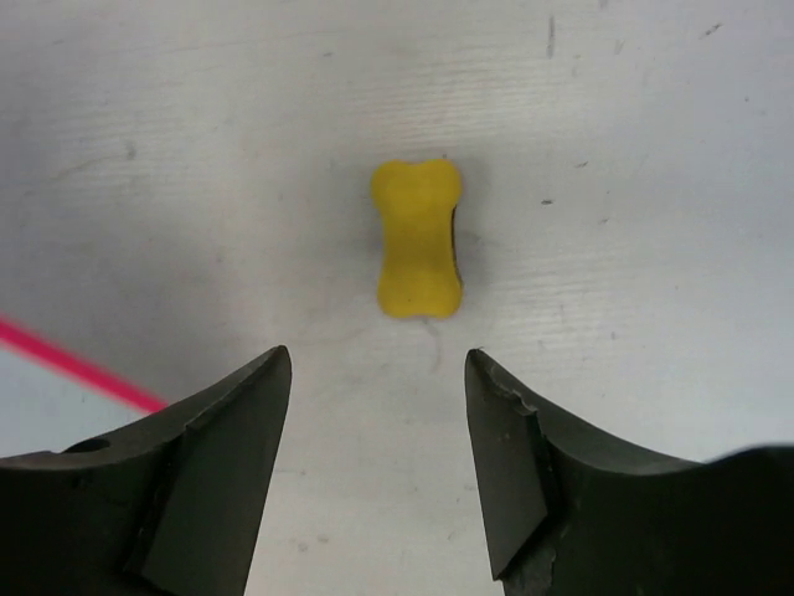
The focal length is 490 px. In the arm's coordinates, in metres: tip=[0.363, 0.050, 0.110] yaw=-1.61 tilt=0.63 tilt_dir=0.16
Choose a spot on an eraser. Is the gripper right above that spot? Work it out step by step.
Eraser: at (418, 240)
Where the gripper would land: (408, 294)
Gap right in the picture: about 0.004 m
Gap up in the picture: about 0.026 m
Picture right, in the arm's axes = (cos(yaw), sin(yaw)) = (cos(-1.61), sin(-1.61)) = (-0.039, -0.999)
Picture up, in the arm's axes = (-sin(yaw), cos(yaw)) = (0.999, -0.039)
Move = gap right * picture right + gap up * picture up = 0.004 * (-0.039, -0.999) + 0.026 * (0.999, -0.039) = (0.026, -0.005) m
Goal = tip + move = (0.363, 0.050) + (0.026, -0.005) = (0.389, 0.045) m
Length of the move = sqrt(0.026^2 + (-0.005)^2) = 0.026 m
Lined up (within 0.02 m)? 0.026 >= 0.02, so no
